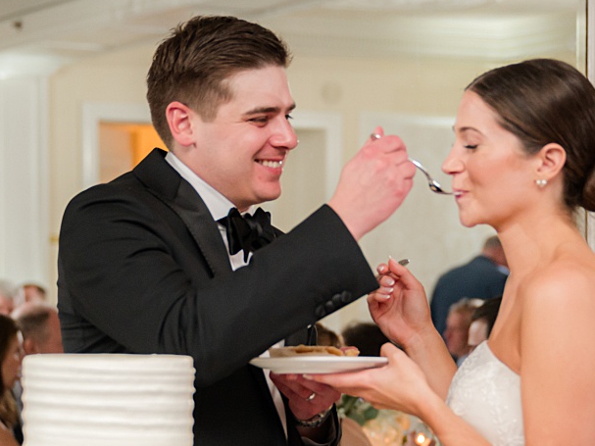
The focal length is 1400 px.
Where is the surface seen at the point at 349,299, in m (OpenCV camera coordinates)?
(0.07, 0.10, 1.91)

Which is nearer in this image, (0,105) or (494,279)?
(494,279)

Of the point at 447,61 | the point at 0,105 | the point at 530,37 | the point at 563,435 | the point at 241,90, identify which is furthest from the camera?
the point at 0,105

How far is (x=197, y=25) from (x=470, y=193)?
0.64 m

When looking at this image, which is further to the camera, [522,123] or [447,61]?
[447,61]

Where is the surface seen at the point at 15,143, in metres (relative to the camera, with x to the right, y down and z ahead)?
(-1.67, -0.47, 8.29)

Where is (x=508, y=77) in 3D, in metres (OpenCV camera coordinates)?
(0.31, -0.21, 2.08)

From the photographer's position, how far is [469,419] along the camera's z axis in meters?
2.02

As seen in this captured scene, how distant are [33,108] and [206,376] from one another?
6517 millimetres

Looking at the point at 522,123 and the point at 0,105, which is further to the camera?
the point at 0,105

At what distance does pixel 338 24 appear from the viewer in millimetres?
6932

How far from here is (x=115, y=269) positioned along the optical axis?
6.91 feet

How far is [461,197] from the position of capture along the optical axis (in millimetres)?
2107

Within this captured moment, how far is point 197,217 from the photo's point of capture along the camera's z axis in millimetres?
2301

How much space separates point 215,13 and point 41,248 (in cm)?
203

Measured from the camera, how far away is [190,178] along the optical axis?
2.40 m

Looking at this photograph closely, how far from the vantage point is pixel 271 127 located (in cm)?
242

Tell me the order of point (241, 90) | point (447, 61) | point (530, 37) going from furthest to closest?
point (447, 61) → point (530, 37) → point (241, 90)

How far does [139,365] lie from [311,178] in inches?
223

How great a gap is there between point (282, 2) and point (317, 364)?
5260mm

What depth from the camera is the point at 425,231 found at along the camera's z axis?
22.6 feet

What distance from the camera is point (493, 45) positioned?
211 inches

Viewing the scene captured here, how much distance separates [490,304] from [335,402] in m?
2.15
